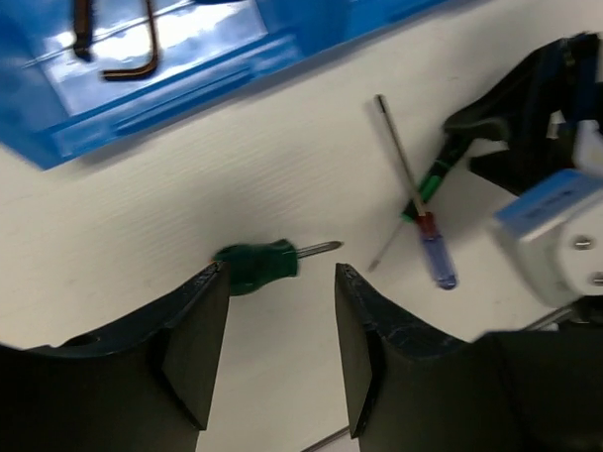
Prompt: Find the distance between the spot at pixel <510, 328> and the spot at pixel <215, 111>. Measure in m. Digits only.
Response: 0.332

Prompt: Find the distance between the spot at pixel <389, 177> and the spot at pixel <40, 142>. Measure in m. Digits only.
Response: 0.222

Prompt: Find the distance between the spot at pixel <384, 388> and the spot at pixel <582, 92>. Measure in m. Digits only.
Response: 0.195

Prompt: Depth of the spot at pixel <40, 142> from the viewer (m)? Digits only.
Response: 0.169

Prompt: From where this photo was taken, how far away is the spot at pixel <582, 92> (m)? Digits only.
Response: 0.188

Prompt: camera to the spot at pixel <215, 111> distance pls
Measure in m. Digits only.
Response: 0.248

